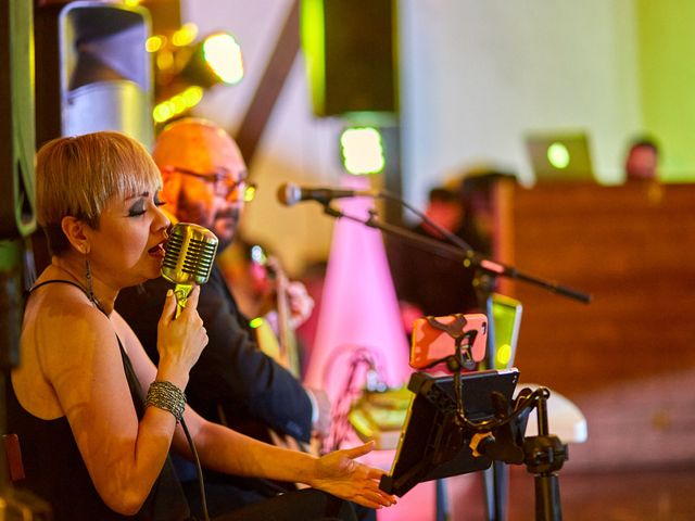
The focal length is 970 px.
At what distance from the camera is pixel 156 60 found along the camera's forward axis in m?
4.80

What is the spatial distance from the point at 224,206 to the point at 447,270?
257cm

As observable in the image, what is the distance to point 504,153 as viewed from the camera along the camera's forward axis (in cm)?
742

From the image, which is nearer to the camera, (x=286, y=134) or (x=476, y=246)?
(x=476, y=246)

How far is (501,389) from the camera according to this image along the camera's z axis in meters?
1.61

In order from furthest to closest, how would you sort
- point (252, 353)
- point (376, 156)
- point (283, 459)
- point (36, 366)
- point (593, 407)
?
point (593, 407) → point (376, 156) → point (252, 353) → point (283, 459) → point (36, 366)

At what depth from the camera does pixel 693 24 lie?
7.25 metres

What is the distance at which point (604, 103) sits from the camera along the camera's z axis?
748cm

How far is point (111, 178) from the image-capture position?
1.74 metres

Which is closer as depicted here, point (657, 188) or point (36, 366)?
point (36, 366)

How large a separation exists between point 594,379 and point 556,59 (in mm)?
3364

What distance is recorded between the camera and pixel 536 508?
1578mm

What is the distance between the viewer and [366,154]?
389 cm

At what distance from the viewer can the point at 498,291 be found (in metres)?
4.91

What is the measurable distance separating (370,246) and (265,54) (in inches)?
88.1

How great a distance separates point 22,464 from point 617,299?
146 inches

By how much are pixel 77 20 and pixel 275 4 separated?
4.91 meters

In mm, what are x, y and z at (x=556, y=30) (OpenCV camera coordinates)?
(1598, -1756, 7441)

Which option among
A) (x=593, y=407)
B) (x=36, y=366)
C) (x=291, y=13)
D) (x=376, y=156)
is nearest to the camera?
(x=36, y=366)

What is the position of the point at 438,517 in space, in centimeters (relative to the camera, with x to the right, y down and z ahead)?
(27, 78, 294)

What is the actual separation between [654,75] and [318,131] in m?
2.63

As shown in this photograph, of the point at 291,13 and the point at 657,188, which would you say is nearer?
the point at 657,188

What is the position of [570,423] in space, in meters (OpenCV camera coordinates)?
(0.58, 0.42, 2.53)
